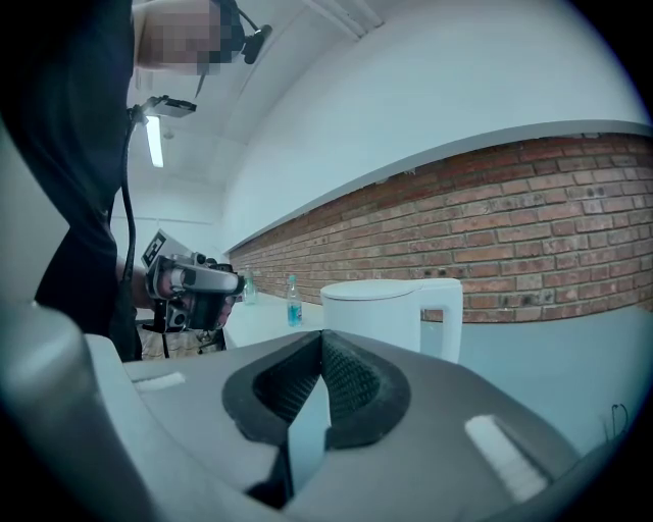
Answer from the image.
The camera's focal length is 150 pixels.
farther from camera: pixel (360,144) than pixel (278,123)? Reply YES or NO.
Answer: NO
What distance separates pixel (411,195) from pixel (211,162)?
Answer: 3.415m
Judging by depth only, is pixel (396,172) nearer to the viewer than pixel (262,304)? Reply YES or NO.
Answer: YES
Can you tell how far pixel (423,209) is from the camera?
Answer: 0.583m
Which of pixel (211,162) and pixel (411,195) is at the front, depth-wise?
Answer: pixel (411,195)
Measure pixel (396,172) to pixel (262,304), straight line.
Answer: 1.215m
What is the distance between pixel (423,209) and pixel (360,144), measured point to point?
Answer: 0.432m
